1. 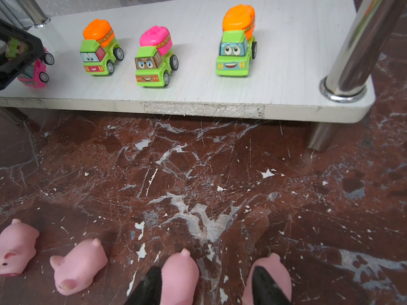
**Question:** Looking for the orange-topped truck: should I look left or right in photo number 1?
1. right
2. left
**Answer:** 2

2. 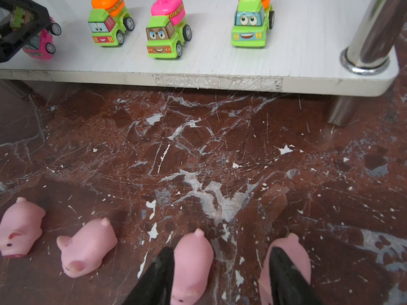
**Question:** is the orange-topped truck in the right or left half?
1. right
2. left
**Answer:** 2

